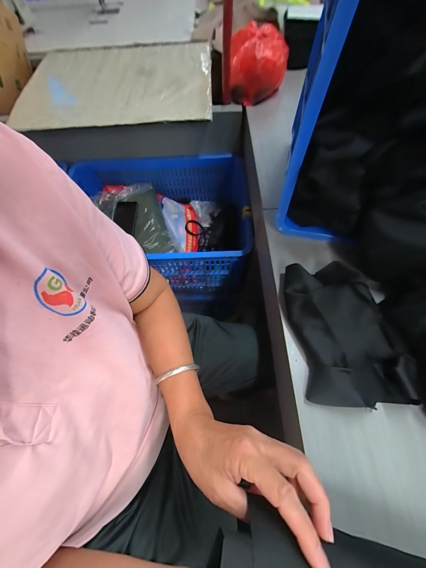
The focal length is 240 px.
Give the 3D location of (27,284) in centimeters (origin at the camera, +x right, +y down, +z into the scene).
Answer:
(-13.8, 0.0, 17.5)

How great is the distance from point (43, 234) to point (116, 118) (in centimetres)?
69.5

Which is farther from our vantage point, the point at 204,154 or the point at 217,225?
the point at 217,225

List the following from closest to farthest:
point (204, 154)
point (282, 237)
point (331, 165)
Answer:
1. point (331, 165)
2. point (282, 237)
3. point (204, 154)

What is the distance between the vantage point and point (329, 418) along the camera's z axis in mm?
352

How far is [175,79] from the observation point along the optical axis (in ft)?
2.480

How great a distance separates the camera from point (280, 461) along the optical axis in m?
0.209

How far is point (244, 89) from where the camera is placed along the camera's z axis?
68.5 cm

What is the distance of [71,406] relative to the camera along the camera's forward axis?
22.7 cm

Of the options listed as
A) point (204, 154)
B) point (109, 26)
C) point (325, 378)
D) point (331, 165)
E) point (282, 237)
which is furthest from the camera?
point (109, 26)

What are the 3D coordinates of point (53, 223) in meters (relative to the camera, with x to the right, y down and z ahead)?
(-0.128, -0.049, 0.190)

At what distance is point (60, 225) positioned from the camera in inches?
7.65

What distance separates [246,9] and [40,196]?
0.939 m

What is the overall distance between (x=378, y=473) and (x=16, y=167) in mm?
516

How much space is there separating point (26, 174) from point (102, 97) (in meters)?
0.783

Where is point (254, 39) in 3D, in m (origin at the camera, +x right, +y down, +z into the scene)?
(0.110, -0.656, 0.637)

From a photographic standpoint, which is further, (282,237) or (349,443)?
(282,237)

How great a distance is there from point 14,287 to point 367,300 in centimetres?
45.4

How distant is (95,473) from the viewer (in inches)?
10.33

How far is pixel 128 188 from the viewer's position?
2.772ft

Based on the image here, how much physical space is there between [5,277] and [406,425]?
0.508 meters

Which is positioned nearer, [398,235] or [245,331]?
[398,235]

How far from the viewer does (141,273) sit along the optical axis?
31.5 centimetres
